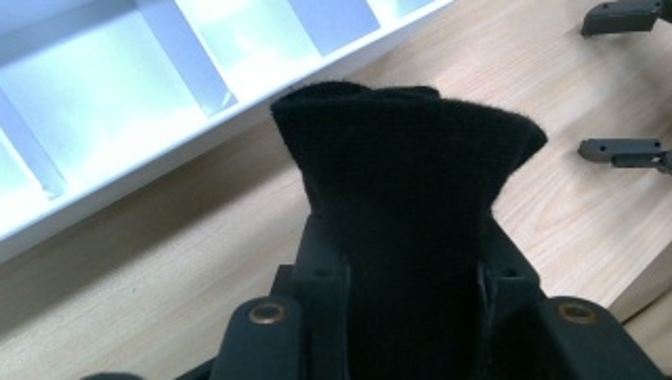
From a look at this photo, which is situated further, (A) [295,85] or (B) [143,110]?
(B) [143,110]

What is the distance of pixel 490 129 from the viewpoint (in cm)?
6.9

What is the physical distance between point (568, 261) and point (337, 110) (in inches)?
9.74

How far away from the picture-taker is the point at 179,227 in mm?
192

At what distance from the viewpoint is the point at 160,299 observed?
0.19 meters

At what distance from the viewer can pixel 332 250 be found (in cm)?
8.3

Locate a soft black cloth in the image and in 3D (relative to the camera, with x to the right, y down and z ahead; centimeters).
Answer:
(402, 202), at (1.1, 0.2, 7.4)

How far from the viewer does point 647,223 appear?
29.2 centimetres

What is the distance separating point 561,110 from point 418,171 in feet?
0.80

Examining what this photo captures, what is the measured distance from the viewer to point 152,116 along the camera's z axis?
0.19 m

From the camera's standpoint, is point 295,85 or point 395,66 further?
point 395,66

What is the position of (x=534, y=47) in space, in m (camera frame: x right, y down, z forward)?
(0.119, -0.086, 0.273)

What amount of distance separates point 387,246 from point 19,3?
0.544 feet

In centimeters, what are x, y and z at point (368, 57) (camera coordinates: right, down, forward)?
(1.4, -5.5, 19.2)

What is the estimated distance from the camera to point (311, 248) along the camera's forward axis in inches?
3.33

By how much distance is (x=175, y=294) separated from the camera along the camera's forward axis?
7.42 inches

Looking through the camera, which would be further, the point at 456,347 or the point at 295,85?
the point at 295,85

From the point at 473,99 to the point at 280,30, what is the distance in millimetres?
111
